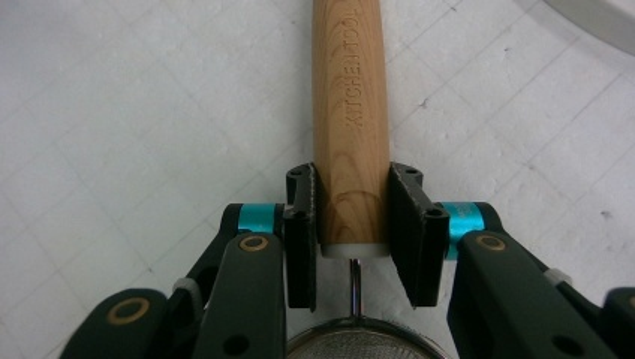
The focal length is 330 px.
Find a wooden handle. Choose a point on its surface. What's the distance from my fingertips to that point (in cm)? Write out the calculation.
Where the fingertips would meet: at (343, 198), depth ≈ 11.2 cm
Wooden handle: at (349, 66), depth ≈ 8.8 cm
Ahead = object depth - fingertip depth = 8.8 - 11.2 = -2.4 cm
Right of the fingertips ≈ 0.0 cm
Down from the fingertips ≈ -3.7 cm
Straight-line distance = √(ahead² + right² + down²) = √((-2.4)² + 0.0² + (-3.7)²) = 4.4 cm
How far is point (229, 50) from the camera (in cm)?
12.0
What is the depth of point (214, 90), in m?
0.118
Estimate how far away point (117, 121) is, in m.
0.117
